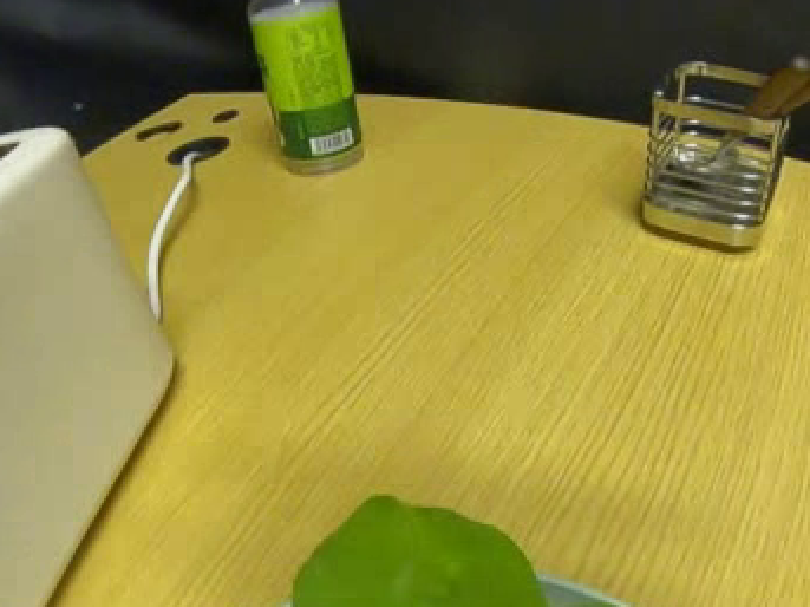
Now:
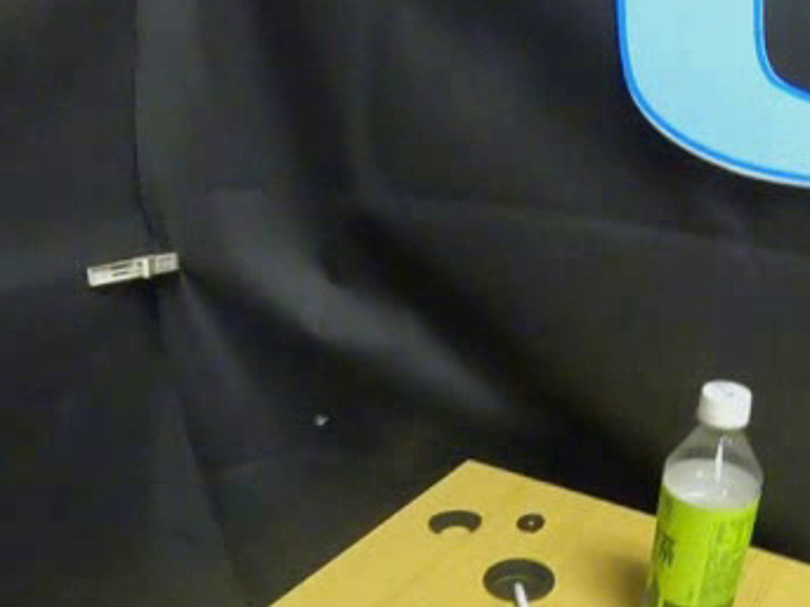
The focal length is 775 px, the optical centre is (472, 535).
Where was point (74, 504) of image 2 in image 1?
out of view
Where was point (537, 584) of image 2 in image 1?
[209, 150]
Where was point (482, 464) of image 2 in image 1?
[197, 93]
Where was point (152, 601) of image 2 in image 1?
out of view
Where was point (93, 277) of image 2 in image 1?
out of view
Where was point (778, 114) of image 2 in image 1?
out of view
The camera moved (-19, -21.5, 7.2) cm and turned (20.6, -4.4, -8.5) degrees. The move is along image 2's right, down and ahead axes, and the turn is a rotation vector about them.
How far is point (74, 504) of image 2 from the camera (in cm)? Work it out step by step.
Same point in image 1: out of view, so can't triangulate
Estimated depth: about 80.1 cm
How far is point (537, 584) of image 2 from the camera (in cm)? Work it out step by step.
Same point in image 1: (209, 150)
Lens distortion: too large to triangulate
Estimated depth: about 62.3 cm
